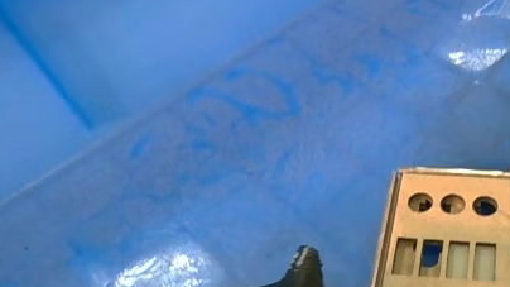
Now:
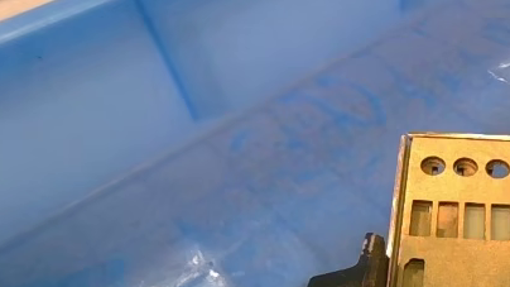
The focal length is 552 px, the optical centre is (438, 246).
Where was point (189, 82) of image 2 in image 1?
[74, 86]
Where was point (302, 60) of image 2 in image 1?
[205, 52]
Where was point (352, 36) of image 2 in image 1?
[261, 21]
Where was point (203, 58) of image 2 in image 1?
[85, 58]
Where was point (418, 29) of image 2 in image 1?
[335, 8]
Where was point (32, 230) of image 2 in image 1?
out of view
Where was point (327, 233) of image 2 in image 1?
[235, 239]
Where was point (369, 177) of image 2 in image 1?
[280, 174]
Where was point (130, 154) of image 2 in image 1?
[16, 172]
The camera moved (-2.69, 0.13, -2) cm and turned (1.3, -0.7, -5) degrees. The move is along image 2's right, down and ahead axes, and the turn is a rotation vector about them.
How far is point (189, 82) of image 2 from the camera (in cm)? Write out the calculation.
Same point in image 1: (74, 86)
Lens distortion: small
Corrected for the turn = (74, 86) rotated by (-1.3, 0.7, 5) degrees = (101, 70)
Disparity in x = 101 - 189 = -88 px
Pixels from centre = 101 - 438 = -337 px
Depth = (focal length * move right - pixels from centre * move ahead) / disparity = (552 * (-2.69) - (-337) * (-2)) / (-88) = (-1484.88 - 674) / (-88) = -2158.88 / (-88) = 24.5 cm
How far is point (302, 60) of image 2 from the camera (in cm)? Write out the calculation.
Same point in image 1: (205, 52)
Lens distortion: small
Corrected for the turn = (205, 52) rotated by (-1.3, 0.7, 5) degrees = (232, 48)
Disparity in x = 232 - 302 = -70 px
Pixels from centre = 232 - 438 = -206 px
Depth = (focal length * move right - pixels from centre * move ahead) / disparity = (552 * (-2.69) - (-206) * (-2)) / (-70) = (-1484.88 - 412) / (-70) = -1896.88 / (-70) = 27.1 cm
